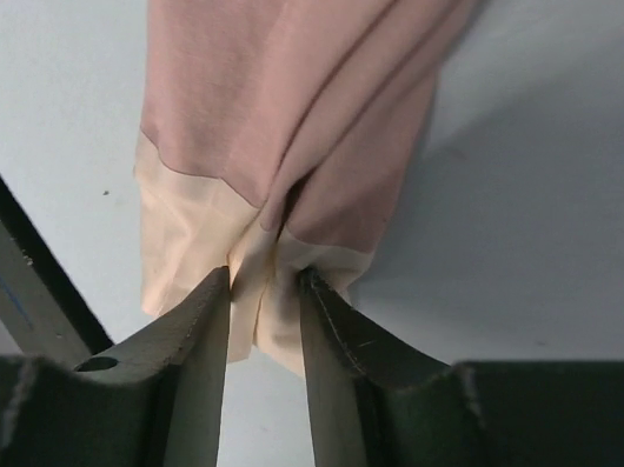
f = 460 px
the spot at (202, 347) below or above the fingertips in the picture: below
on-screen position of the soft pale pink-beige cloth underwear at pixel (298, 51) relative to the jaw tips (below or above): above
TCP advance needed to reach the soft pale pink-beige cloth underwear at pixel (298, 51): 2.2 centimetres
